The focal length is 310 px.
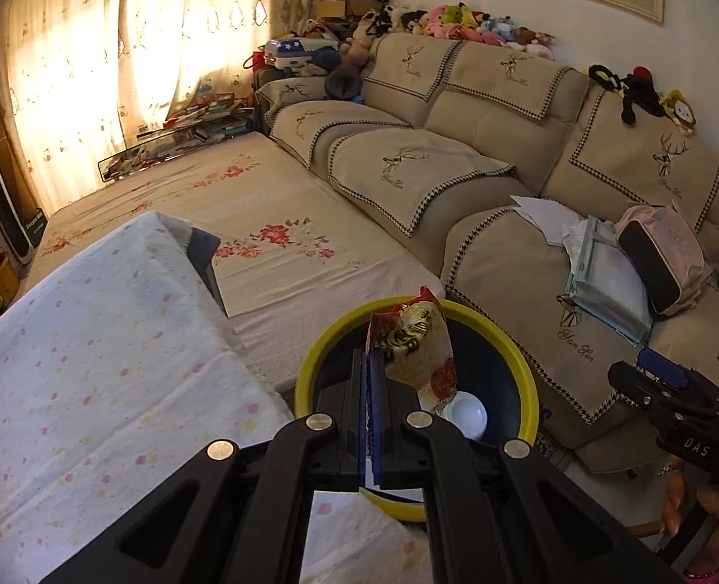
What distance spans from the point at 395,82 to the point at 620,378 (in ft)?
6.11

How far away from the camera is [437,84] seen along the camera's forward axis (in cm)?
131.9

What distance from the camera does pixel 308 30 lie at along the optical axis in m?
1.80

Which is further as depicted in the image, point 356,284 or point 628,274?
point 356,284

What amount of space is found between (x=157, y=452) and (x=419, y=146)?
119.8 centimetres

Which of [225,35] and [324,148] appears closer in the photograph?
[324,148]

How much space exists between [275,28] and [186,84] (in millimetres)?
851

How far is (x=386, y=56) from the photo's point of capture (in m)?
1.50

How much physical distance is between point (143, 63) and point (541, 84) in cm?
259.7

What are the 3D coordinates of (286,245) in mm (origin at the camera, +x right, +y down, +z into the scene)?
(-270, -169, 1116)

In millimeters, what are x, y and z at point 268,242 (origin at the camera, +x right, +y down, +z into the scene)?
(-341, -184, 1128)

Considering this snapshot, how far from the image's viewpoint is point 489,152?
3.812 ft

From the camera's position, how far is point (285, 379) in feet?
2.48

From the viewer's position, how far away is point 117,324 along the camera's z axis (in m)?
0.23

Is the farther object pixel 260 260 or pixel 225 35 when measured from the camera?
pixel 225 35

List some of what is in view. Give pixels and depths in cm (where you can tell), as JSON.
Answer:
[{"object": "table", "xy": [86, 356]}, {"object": "yellow-rimmed bin", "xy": [529, 386], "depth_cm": 26.4}, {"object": "snack wrapper", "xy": [415, 351]}]

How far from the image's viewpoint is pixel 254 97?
6.345 feet

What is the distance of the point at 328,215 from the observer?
4.130ft
